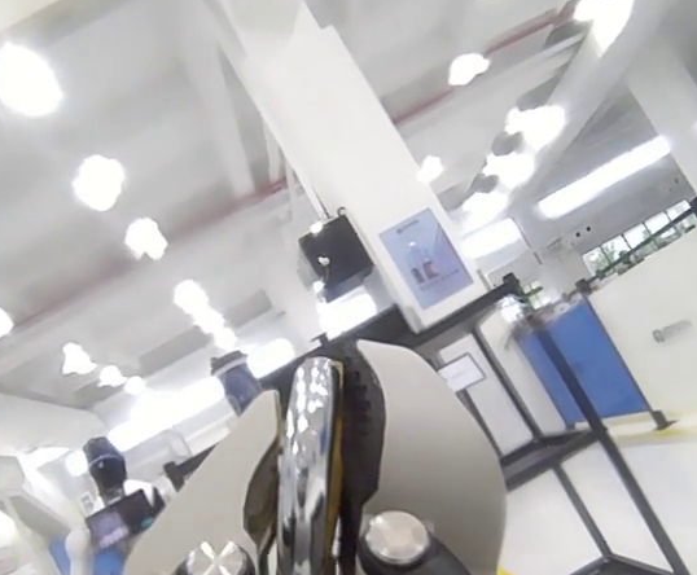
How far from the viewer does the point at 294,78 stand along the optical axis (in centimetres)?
394.2

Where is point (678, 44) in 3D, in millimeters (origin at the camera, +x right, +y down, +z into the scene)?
(3326, -2427, 6772)

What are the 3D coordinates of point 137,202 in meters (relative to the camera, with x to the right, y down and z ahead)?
(-1.716, -0.684, 5.257)

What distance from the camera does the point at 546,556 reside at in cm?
262.5

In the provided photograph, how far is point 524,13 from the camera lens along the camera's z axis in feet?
18.290

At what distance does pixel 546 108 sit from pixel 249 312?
3.711 metres

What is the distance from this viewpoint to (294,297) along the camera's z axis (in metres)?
6.345

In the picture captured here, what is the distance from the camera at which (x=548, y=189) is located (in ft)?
23.171

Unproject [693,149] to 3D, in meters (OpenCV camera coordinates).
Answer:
(3.427, -1.353, 6.522)

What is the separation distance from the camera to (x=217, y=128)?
5019 mm

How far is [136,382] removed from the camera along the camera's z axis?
6.403 m

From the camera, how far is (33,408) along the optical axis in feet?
20.441

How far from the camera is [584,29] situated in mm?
6266
